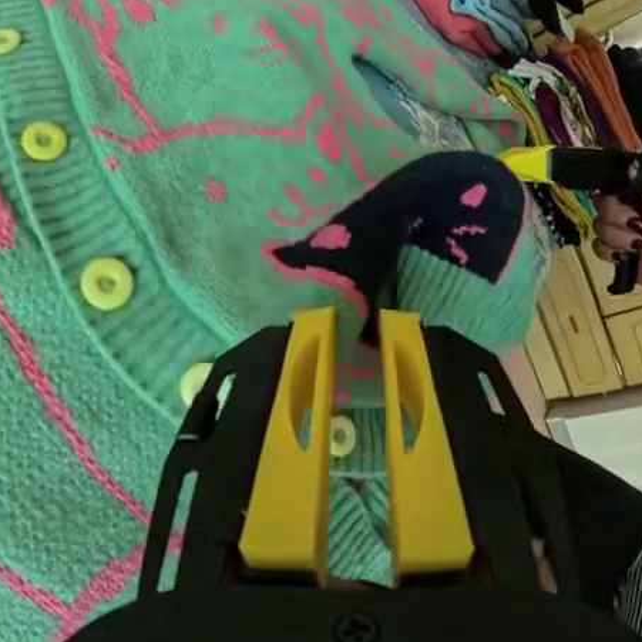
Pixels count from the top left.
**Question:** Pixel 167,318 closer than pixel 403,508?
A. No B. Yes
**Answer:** A

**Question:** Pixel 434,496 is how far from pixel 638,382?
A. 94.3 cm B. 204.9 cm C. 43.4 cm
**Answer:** B

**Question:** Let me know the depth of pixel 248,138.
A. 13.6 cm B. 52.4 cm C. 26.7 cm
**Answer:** C

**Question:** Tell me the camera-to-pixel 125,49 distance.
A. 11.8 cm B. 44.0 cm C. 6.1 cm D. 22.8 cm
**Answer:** D

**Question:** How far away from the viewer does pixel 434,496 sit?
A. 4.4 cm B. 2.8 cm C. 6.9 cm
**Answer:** C

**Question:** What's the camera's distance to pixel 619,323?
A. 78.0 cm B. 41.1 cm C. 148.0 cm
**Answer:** C

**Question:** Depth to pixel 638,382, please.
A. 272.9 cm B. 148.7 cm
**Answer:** B

